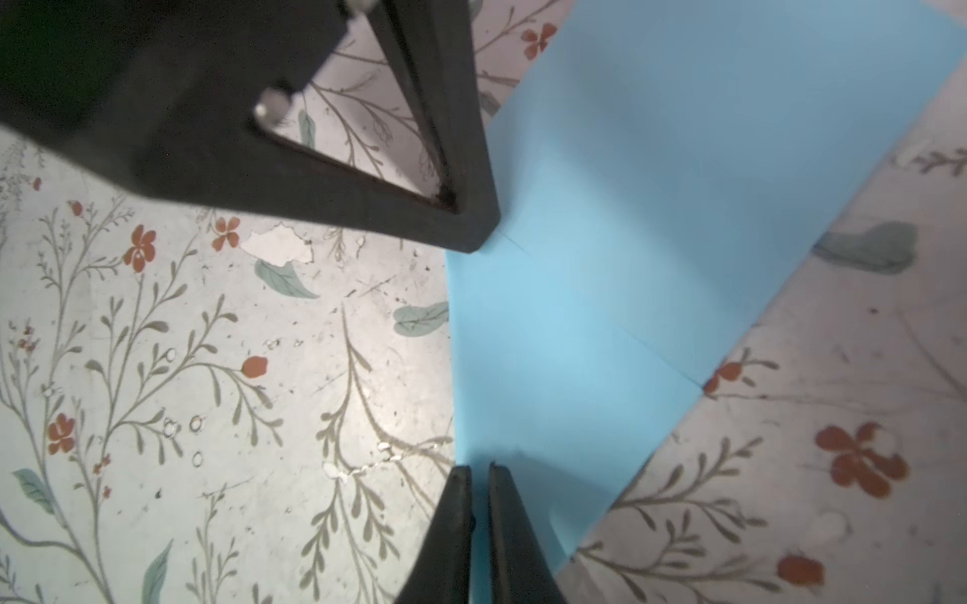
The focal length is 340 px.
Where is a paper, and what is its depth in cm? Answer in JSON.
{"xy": [696, 127], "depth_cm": 10.2}
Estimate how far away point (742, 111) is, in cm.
10.0
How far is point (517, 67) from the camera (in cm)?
12.1
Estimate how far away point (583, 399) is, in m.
0.096
